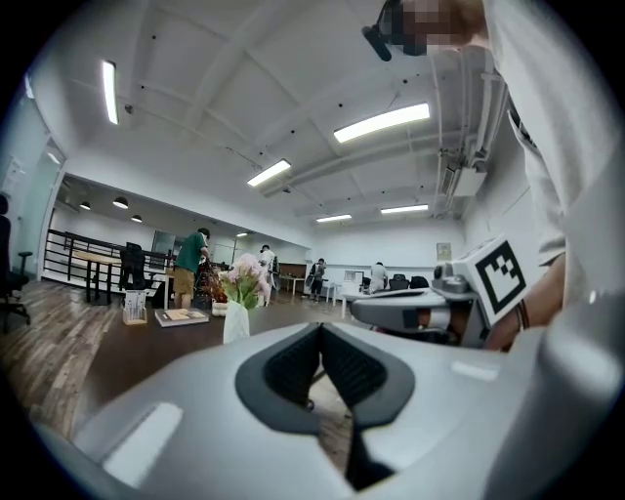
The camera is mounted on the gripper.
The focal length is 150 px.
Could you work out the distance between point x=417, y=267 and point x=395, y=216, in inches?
About 71.1 inches.

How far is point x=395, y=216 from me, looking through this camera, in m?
About 4.504 meters.

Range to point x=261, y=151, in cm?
About 292.6 centimeters.

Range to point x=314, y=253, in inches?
About 234.8 inches.

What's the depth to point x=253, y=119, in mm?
About 2107 millimeters.

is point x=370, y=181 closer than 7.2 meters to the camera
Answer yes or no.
Yes.

